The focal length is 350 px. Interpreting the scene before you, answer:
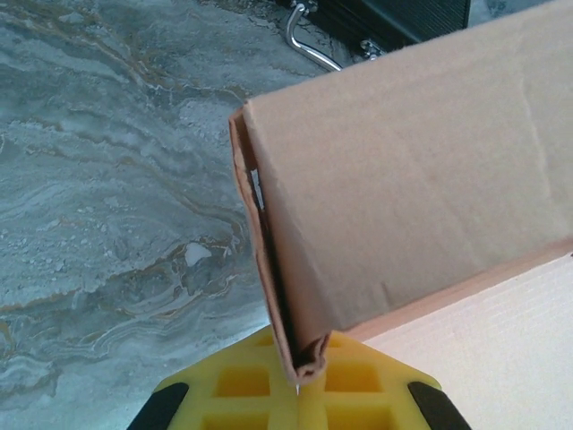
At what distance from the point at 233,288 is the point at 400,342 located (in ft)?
0.63

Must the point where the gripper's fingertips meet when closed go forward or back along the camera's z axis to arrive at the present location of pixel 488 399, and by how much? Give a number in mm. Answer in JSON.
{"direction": "forward", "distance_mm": 63}

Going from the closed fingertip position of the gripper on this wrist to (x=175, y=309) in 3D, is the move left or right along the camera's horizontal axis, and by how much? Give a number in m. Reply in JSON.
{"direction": "left", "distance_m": 0.094}

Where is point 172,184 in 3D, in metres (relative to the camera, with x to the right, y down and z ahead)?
(-0.098, -0.025, 0.289)

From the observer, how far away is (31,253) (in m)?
0.24

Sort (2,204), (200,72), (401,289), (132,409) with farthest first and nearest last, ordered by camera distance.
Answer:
1. (200,72)
2. (132,409)
3. (2,204)
4. (401,289)

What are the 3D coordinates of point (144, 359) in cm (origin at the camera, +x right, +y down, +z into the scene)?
(-11.1, 11.0, 26.5)

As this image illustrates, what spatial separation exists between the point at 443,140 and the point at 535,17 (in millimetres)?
32

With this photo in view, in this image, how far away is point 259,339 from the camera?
81 mm

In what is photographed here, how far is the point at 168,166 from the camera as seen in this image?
0.948ft

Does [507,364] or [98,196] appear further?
[98,196]

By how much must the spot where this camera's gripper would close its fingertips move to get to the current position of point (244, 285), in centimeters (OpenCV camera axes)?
(-4.2, 2.7, 21.8)

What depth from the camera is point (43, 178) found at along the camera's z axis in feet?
0.81

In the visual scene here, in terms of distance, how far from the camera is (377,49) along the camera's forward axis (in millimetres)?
376

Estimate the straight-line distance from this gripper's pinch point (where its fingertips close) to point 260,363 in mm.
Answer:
24

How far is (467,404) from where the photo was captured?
15.5 cm

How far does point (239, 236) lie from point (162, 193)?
2.94 inches

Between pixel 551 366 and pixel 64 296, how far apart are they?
0.962 ft

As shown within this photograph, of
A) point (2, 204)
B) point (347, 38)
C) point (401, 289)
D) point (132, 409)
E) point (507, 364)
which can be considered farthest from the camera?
point (347, 38)

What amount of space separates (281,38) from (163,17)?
116mm

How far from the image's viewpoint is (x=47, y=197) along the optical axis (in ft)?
0.81

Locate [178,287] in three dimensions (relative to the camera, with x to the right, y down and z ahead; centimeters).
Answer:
(-9.1, 5.8, 28.3)

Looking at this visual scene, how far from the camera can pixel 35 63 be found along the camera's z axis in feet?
0.82

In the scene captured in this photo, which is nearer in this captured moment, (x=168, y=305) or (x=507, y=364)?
(x=507, y=364)

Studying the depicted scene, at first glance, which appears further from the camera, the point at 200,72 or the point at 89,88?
the point at 200,72

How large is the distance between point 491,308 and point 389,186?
124 mm

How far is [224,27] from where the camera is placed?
0.33 m
